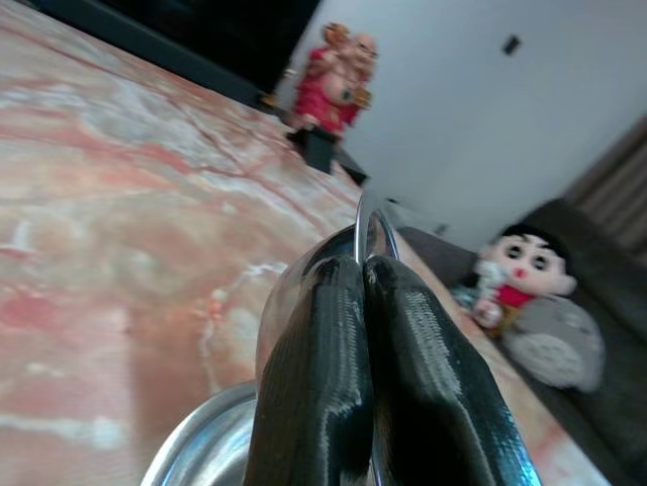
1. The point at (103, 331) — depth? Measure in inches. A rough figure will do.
9in.
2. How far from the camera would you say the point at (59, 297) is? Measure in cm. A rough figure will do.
24cm.
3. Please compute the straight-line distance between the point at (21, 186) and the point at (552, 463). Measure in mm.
526mm.
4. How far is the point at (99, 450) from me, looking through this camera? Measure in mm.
188mm.
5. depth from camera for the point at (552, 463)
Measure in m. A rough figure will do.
0.41m.
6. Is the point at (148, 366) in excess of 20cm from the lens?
Yes.
